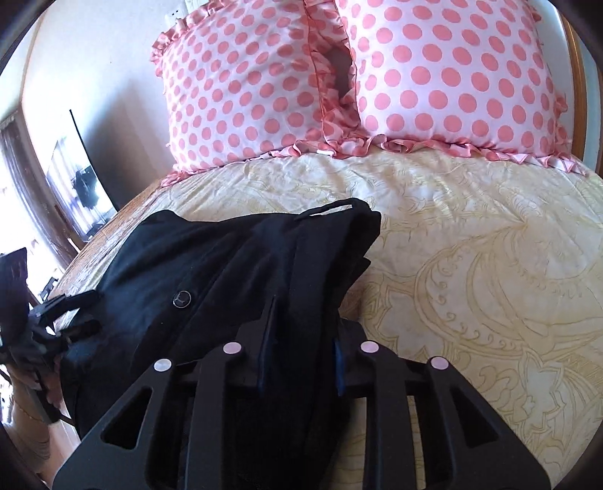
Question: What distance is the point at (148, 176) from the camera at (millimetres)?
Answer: Approximately 845 millimetres.

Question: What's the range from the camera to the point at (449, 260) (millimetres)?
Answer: Around 142 millimetres.

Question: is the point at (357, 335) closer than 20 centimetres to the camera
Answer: yes

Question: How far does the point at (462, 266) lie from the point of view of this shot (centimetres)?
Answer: Its depth is about 13.4 centimetres.

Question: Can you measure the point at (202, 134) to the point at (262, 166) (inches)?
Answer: Around 7.4 inches.

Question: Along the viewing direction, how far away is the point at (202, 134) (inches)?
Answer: I'd estimate 17.0 inches.

